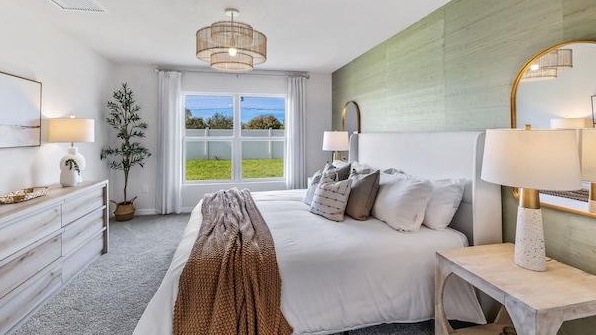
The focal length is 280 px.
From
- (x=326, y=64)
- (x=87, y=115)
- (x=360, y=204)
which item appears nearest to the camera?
(x=360, y=204)

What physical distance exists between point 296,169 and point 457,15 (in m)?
3.31

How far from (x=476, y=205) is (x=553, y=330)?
0.93 metres

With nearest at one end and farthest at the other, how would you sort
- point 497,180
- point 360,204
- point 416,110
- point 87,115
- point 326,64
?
point 497,180, point 360,204, point 416,110, point 87,115, point 326,64

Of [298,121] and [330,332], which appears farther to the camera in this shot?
[298,121]

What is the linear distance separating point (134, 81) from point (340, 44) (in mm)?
3347

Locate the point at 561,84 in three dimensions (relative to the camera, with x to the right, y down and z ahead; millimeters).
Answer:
(1549, -487, 1690)

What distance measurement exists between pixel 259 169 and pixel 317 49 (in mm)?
2399

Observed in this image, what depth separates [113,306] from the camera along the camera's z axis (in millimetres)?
2109

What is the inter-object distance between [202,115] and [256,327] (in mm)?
4254

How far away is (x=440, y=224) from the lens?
2.06 m

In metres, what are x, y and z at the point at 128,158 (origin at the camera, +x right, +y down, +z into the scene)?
(-2.67, -0.14, 4.35)

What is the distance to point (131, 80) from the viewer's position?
14.9 feet

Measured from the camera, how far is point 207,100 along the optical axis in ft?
16.4

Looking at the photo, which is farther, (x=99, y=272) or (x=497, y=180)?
(x=99, y=272)

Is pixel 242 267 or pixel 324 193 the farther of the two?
pixel 324 193

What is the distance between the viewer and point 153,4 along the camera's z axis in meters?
2.55

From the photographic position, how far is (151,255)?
305 centimetres

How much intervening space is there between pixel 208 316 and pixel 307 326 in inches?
22.3

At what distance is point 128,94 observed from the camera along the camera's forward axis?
4.37 meters

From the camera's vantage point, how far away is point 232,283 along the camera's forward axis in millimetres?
1460

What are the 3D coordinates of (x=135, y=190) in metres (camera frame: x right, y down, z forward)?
(-2.75, 0.39, 4.67)

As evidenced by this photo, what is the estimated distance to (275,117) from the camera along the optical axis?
17.4ft
